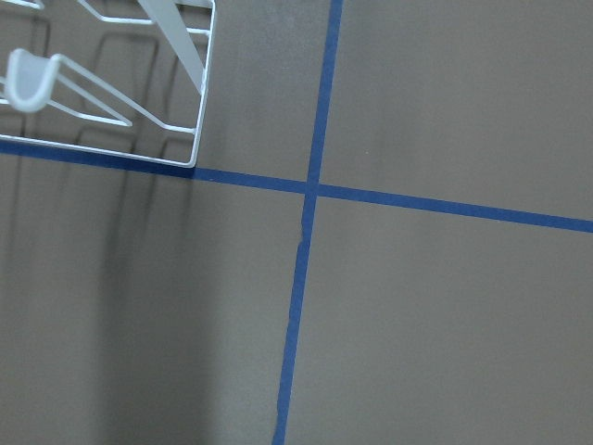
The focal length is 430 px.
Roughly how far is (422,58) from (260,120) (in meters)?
0.14

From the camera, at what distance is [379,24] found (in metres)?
0.35

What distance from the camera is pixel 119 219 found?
13.38 inches

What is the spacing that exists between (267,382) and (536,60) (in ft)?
1.15

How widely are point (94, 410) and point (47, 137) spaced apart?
0.22 metres

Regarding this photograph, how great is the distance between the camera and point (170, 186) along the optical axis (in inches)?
13.48

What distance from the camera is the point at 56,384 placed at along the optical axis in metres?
0.34

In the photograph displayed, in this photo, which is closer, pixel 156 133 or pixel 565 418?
pixel 156 133

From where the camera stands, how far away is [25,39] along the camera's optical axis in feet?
1.10

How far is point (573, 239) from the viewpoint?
1.194 feet

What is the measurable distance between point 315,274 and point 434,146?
0.14 metres

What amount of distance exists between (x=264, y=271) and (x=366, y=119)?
150 millimetres

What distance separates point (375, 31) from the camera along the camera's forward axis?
35.3cm

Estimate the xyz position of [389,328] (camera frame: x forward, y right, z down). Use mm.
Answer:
(354, 76, 89)

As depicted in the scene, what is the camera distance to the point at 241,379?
34.6 cm

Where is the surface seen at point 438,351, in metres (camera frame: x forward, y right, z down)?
(0.356, 0.117, 0.109)

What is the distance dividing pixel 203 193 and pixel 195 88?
0.08 metres

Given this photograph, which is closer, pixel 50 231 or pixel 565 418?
pixel 50 231

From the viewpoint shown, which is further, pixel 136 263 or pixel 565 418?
pixel 565 418

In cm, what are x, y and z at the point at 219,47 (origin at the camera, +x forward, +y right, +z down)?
(34.4, -6.3, -13.9)

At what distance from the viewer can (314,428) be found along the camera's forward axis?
1.147ft
